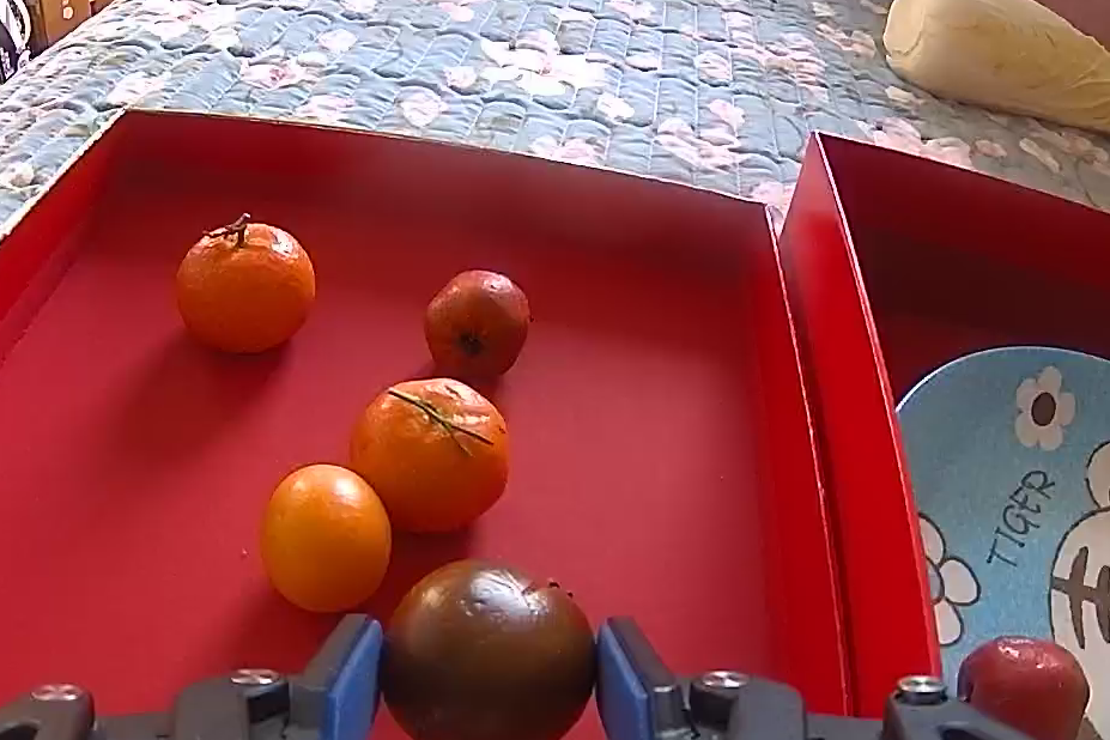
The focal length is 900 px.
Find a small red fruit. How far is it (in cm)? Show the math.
Position in the image: (475, 325)
Opposite edges: (426, 311), (525, 343)
Span in the image = √((525 - 426)² + (343 - 311)²) = 104 px
True span ≈ 3.0 cm
Distance from the camera = focal length · true span / span in the image = 900 · 3.0 / 104 = 26.0 cm
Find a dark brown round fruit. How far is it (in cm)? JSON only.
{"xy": [491, 666], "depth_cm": 13.8}
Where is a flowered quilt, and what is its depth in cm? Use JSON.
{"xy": [491, 1], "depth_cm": 48.2}
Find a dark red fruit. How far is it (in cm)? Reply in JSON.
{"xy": [1024, 690], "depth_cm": 17.1}
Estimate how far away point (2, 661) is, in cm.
18.4
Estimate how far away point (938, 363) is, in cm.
28.5
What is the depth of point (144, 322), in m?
0.27
